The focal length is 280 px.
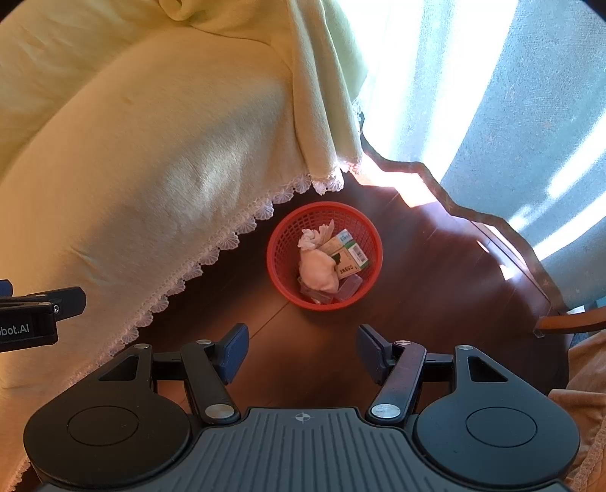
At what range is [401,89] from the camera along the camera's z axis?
0.445 metres

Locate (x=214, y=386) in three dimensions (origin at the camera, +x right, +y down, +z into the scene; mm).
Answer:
(-23, 33, 66)

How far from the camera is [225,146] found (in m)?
0.397

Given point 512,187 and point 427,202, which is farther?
point 427,202

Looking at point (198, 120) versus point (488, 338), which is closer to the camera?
point (198, 120)

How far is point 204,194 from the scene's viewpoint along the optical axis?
1.360 ft

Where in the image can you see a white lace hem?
(212, 253)

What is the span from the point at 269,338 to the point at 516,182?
2.052 ft

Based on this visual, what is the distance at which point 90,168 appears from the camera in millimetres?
357

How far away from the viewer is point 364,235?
20.90 inches

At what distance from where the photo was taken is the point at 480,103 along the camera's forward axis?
1.172 ft

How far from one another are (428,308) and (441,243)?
168 mm

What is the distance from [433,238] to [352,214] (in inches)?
10.72

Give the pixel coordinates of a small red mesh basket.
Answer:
(282, 249)

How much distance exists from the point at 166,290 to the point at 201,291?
0.535ft

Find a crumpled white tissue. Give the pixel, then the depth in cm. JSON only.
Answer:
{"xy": [313, 236], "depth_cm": 55.3}

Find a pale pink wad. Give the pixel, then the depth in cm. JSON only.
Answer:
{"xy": [318, 272], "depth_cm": 55.2}

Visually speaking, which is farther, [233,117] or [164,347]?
[164,347]

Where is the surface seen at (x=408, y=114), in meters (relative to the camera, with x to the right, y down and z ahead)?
(0.216, -0.299, 0.479)

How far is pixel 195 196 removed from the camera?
1.332ft

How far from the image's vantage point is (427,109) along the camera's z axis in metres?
0.447
